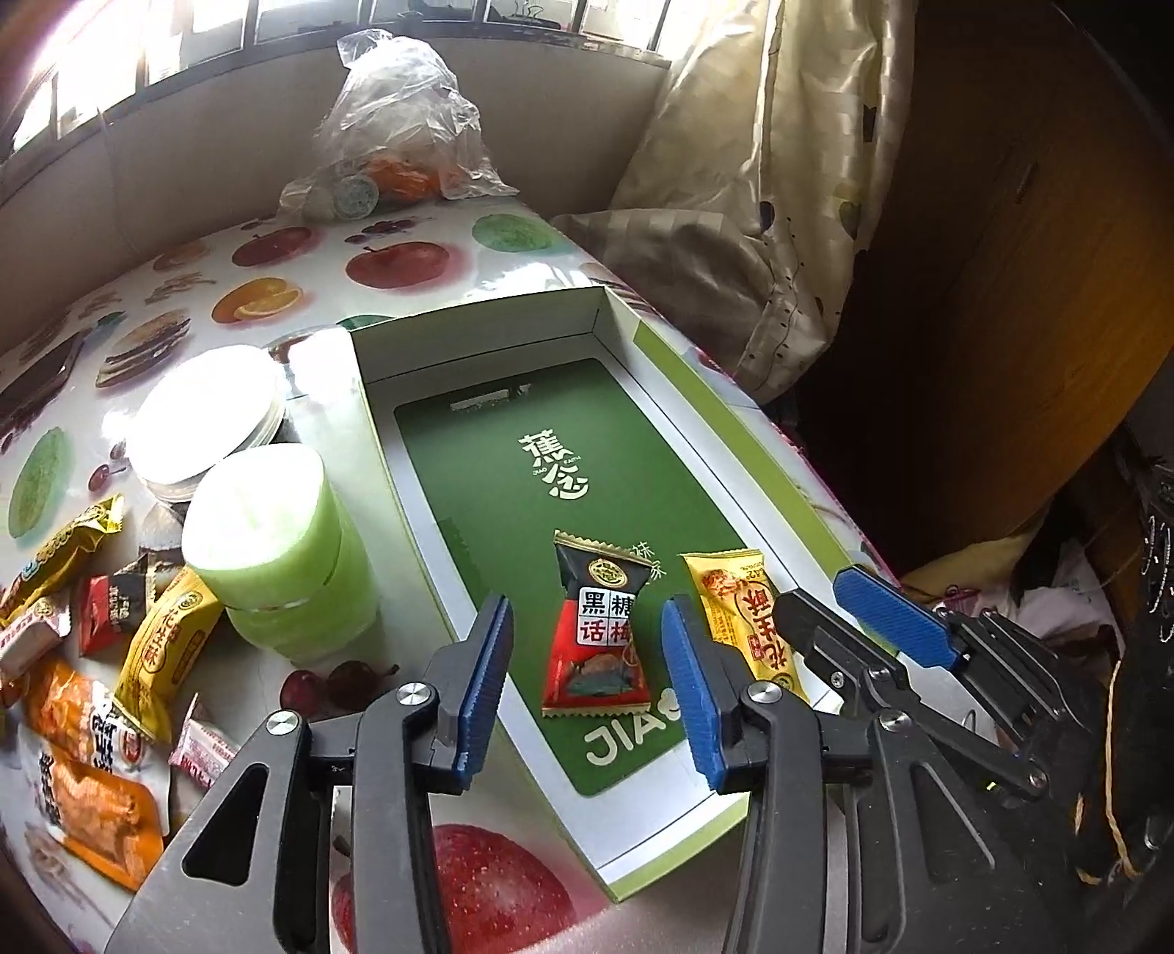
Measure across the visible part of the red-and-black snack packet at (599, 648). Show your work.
Physical size ≈ 6.1 cm
Endpoints: (595, 714), (607, 544)
Size in pixels = √((607 − 595)² + (714 − 544)²) = 170 px
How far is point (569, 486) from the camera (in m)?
0.199
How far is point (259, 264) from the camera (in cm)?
27.6
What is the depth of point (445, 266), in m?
0.300
